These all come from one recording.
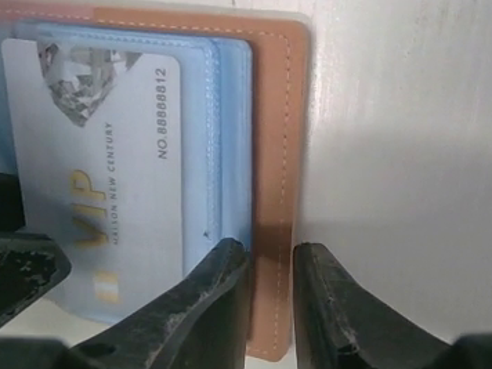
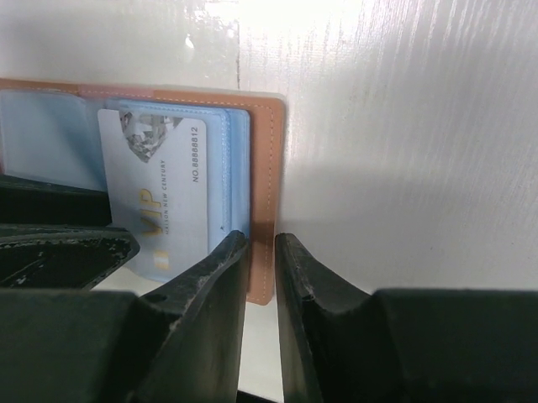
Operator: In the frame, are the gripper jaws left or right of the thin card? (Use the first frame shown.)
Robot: right
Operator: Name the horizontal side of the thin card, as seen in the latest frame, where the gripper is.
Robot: right
